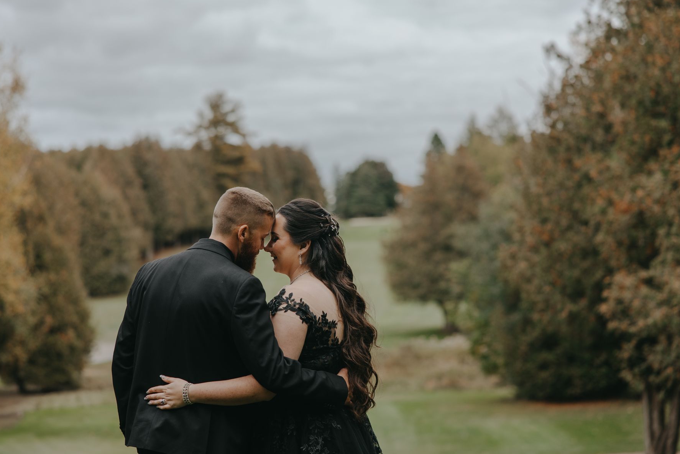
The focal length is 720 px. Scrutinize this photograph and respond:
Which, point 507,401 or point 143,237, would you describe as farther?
point 143,237

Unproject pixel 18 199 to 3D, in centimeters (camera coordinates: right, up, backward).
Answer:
(-793, 68, -1789)

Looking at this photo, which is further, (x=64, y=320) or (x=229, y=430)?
(x=64, y=320)

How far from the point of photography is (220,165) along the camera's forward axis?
71.8 metres

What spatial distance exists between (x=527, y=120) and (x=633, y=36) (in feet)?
14.4

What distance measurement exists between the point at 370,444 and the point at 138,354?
144 centimetres

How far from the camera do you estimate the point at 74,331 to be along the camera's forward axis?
92.3 feet

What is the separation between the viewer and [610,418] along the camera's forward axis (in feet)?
65.2

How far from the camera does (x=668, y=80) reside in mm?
10092

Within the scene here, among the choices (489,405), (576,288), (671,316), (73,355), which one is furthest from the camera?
(73,355)

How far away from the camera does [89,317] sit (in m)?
29.3

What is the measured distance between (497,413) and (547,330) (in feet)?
10.2

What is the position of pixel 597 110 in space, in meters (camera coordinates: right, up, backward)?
(4.61, 2.07, -12.88)

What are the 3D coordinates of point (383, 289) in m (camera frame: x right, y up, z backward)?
(3.59, -5.16, -59.64)

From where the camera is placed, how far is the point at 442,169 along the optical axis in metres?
42.1

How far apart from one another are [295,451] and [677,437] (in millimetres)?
10563

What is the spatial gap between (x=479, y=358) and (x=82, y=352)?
51.1 ft

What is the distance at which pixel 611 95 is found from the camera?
12.0 metres

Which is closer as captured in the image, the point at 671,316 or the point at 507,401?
the point at 671,316

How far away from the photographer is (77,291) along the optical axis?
2846cm

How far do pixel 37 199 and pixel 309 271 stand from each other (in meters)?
24.8

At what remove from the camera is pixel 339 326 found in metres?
4.04

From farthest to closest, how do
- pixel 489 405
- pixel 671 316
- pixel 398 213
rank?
pixel 398 213, pixel 489 405, pixel 671 316
